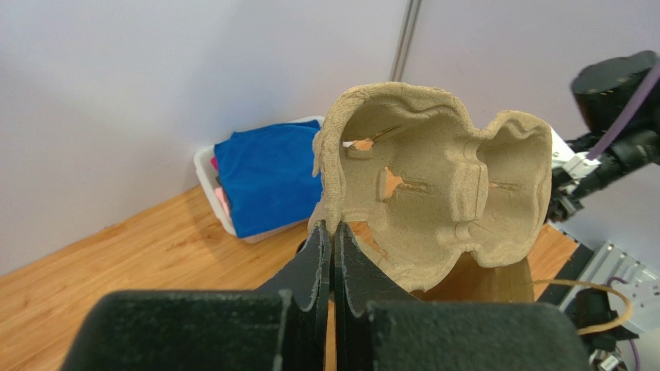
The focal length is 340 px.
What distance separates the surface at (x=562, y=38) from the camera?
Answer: Looks like 70.6 centimeters.
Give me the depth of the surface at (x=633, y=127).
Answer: That's 32.8 centimeters.
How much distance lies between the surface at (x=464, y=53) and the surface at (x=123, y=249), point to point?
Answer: approx 94.6 centimeters
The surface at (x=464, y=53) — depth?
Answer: The surface at (x=464, y=53) sits about 88.4 centimeters away.
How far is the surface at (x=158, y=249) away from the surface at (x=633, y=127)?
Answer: Straight line: 79.4 centimeters.
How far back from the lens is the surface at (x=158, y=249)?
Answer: The surface at (x=158, y=249) sits about 70.6 centimeters away.
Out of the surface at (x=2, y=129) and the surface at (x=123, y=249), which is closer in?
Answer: The closer one is the surface at (x=2, y=129).
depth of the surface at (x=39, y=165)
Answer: Roughly 56.2 centimeters.
